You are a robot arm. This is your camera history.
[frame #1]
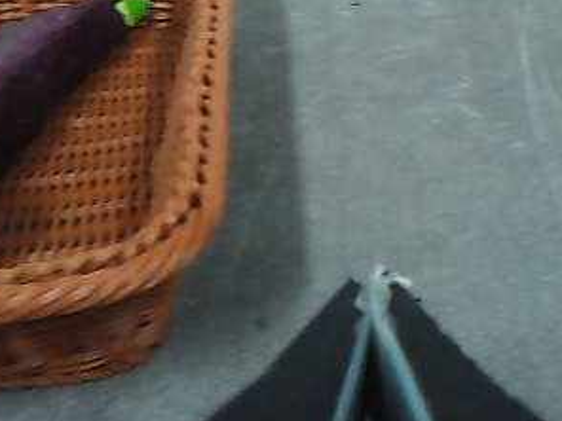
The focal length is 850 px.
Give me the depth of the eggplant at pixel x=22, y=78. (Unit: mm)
349
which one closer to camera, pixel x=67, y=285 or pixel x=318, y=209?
pixel x=67, y=285
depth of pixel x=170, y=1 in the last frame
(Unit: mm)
446
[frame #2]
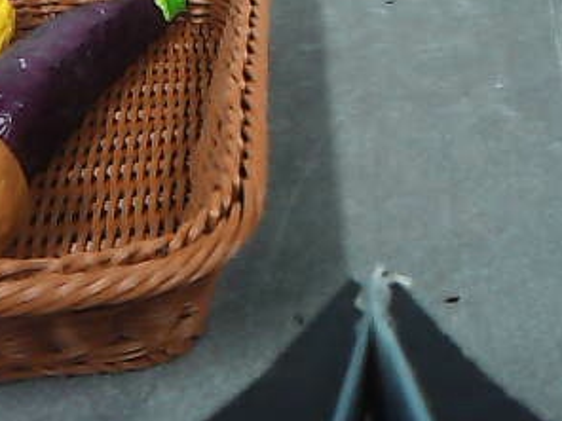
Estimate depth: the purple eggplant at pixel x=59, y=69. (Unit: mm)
351
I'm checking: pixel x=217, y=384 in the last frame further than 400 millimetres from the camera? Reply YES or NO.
NO.
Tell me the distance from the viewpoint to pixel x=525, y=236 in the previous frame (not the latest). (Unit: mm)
312
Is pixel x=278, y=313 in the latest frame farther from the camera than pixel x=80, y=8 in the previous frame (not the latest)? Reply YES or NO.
NO.
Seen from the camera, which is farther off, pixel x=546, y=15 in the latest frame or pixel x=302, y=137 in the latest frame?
pixel x=546, y=15 in the latest frame
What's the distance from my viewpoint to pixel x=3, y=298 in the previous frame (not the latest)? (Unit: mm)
229
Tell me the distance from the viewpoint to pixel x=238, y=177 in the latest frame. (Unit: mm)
252
